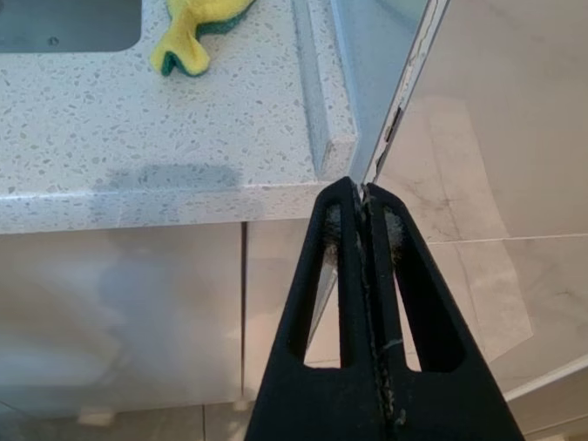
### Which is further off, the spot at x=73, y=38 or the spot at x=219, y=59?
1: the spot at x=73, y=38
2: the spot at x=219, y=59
1

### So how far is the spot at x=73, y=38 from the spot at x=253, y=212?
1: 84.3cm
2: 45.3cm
2

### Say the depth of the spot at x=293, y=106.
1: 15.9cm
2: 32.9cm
2

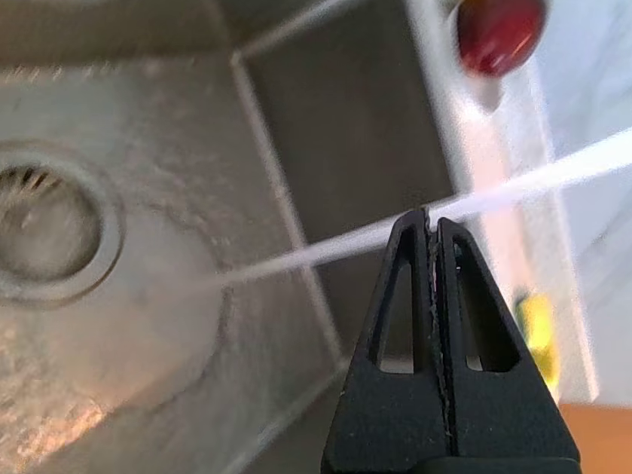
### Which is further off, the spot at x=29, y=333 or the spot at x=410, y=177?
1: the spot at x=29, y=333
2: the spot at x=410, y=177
2

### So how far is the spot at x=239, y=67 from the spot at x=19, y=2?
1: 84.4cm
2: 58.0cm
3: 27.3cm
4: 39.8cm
3

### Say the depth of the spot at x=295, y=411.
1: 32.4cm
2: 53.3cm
2

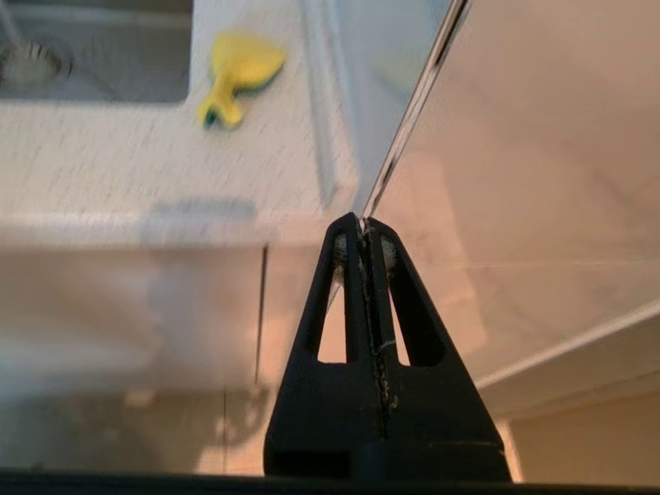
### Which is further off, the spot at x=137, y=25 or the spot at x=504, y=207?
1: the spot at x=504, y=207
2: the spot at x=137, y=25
2

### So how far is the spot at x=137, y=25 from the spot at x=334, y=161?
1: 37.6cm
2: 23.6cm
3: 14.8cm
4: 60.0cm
4

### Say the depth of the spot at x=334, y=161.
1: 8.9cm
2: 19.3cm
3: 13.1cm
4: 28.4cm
4

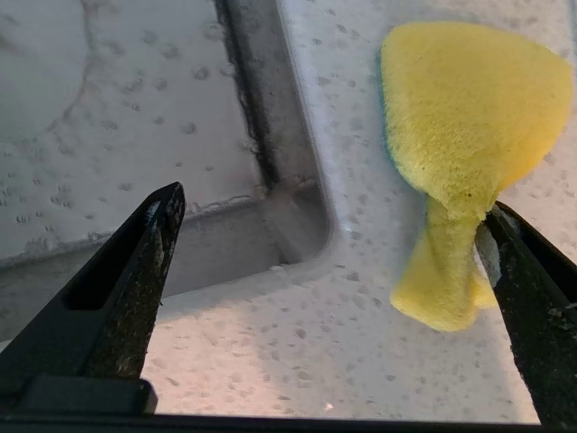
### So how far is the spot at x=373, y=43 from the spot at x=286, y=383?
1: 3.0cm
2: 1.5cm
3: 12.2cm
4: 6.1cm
3

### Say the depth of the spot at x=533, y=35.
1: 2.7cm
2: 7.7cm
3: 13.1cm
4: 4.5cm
3

